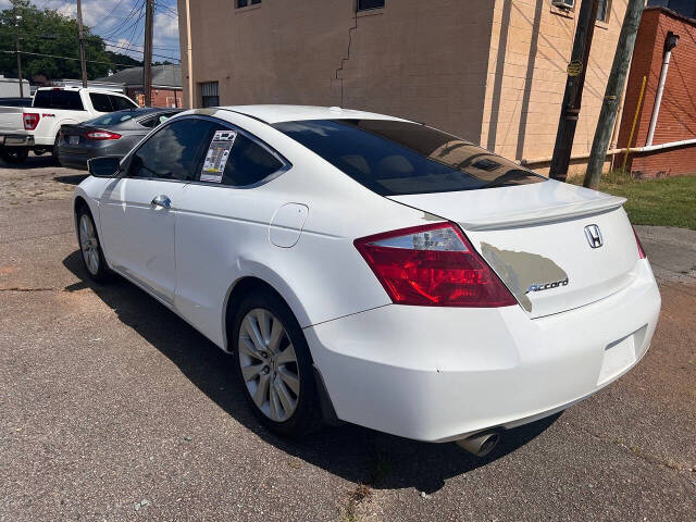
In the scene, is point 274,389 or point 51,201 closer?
point 274,389

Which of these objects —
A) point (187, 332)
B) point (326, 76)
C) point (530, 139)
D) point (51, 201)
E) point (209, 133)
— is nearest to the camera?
point (209, 133)

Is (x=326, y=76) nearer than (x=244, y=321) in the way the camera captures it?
No

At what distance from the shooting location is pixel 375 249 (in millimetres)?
2105

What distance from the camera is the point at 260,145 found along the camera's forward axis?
2.92 metres

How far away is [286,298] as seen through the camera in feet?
7.80

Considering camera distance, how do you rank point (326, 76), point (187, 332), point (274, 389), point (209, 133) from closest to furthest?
1. point (274, 389)
2. point (209, 133)
3. point (187, 332)
4. point (326, 76)

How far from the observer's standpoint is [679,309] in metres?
4.75

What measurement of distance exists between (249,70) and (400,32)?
19.8 ft

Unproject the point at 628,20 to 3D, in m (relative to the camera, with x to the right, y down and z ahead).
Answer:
(4.06, -3.50, 7.87)

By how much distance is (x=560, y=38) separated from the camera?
430 inches

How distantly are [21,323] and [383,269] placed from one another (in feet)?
10.6

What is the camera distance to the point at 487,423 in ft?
6.82

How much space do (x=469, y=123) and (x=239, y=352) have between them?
8.49m

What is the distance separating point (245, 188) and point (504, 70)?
8519 millimetres

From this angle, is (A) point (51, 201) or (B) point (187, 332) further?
(A) point (51, 201)

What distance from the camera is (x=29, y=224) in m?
7.37

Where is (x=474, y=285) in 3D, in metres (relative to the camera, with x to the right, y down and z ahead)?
(0.48, 0.09, 2.03)

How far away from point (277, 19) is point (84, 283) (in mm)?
11545

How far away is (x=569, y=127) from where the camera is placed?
22.0 feet

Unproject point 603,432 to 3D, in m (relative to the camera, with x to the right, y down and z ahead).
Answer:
(1.36, 0.91, 2.88)

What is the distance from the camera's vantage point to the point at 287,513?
220 cm

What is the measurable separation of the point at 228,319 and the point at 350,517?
1226 mm
